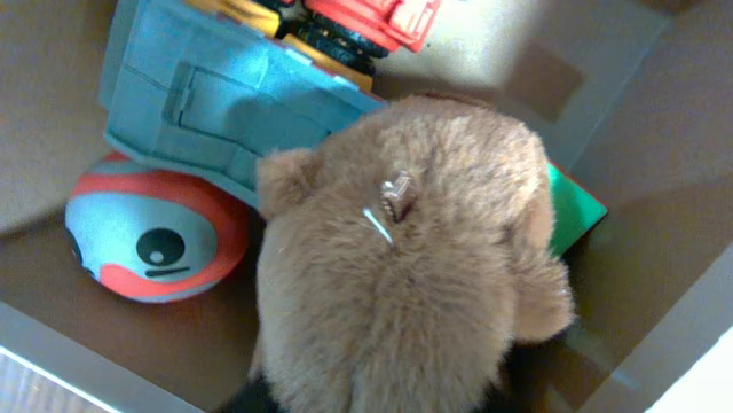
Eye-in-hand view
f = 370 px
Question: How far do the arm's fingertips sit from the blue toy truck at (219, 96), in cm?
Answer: 7.5 centimetres

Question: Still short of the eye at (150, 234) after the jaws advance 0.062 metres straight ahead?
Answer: No

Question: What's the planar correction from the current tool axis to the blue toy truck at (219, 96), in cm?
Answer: Left 3.9 centimetres / up 5.5 centimetres

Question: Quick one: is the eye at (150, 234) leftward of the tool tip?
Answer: Yes

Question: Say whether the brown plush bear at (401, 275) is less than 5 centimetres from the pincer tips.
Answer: Yes

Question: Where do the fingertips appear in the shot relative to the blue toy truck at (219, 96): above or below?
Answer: Below

